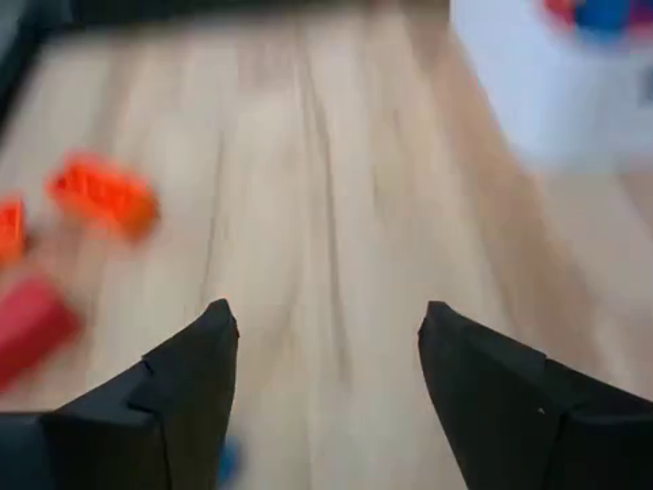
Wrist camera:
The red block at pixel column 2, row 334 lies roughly 6.6in from the fingertips.
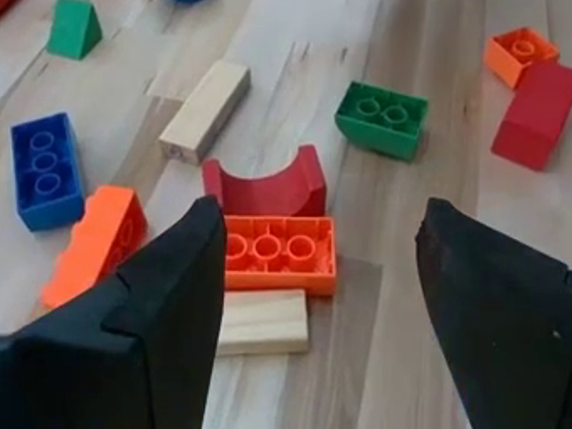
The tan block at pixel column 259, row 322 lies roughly 5.7in from the fingertips.
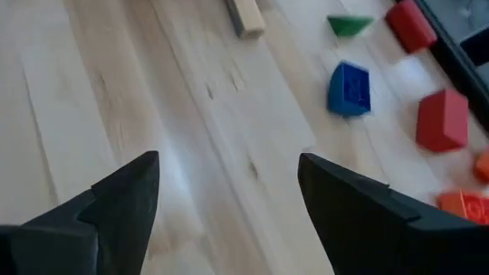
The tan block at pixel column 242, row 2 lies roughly 8.9in from the fingertips.
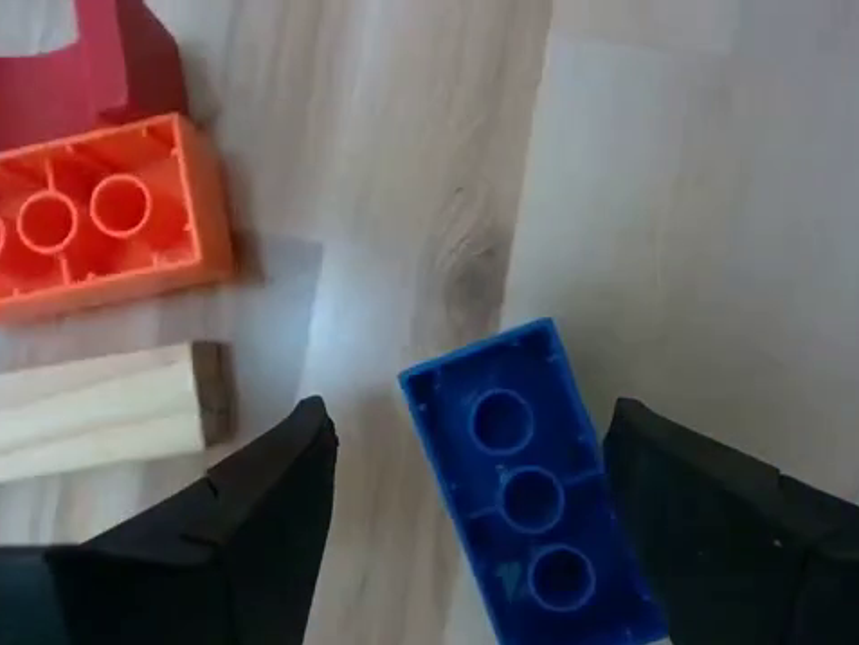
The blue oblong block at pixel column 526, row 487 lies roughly 0.6in from the fingertips.
